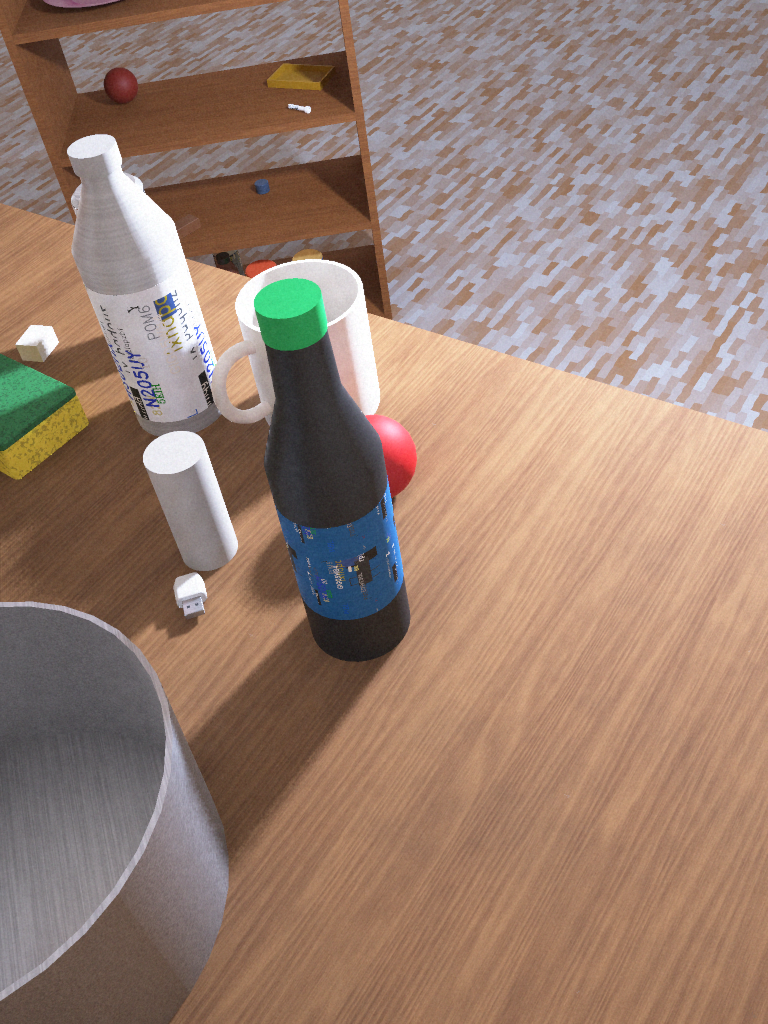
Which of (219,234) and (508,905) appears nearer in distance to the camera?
(508,905)

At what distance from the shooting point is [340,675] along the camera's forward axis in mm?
580

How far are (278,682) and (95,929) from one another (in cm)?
21.6

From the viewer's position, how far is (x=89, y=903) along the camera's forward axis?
0.500 meters

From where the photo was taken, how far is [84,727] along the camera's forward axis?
567mm

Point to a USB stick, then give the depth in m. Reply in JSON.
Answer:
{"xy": [190, 594], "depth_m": 0.623}

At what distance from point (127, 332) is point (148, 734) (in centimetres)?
27.5

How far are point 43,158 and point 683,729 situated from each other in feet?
9.629

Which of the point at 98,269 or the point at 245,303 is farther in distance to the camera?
the point at 245,303

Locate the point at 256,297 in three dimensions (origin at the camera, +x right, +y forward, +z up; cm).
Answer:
(-5.6, 44.3, 9.4)

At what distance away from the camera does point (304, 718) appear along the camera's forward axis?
0.563 m

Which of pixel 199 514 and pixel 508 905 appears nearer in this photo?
pixel 508 905

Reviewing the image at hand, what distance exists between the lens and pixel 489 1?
337.2 cm

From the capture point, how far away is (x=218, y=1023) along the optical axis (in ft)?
1.503

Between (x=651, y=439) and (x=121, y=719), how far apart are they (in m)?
0.384

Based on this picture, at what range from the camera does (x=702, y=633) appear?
1.870 feet

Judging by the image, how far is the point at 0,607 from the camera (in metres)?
0.493

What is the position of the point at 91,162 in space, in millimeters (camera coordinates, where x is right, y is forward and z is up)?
(-176, 608, 210)

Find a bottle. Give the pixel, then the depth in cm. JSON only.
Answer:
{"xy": [141, 293], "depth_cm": 65.4}
